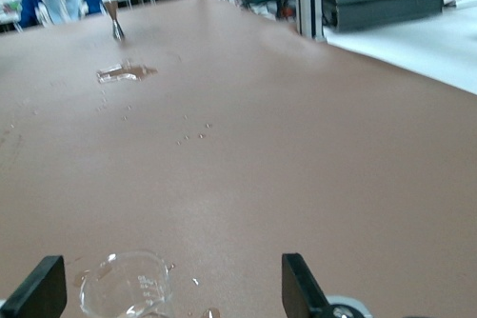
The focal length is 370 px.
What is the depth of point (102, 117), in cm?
58.8
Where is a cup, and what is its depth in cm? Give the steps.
Location: (126, 294)
Opposite edges: (83, 311), (171, 298)
Size in pixels = sqrt((171 - 83)^2 + (311 - 298)^2) = 89 px
Actual size: about 6.1 cm
Distance from the camera = focal length * actual size / size in pixels = 370 * 6.1 / 89 = 25.4 cm
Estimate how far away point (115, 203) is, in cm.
37.3
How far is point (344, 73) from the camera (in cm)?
58.5
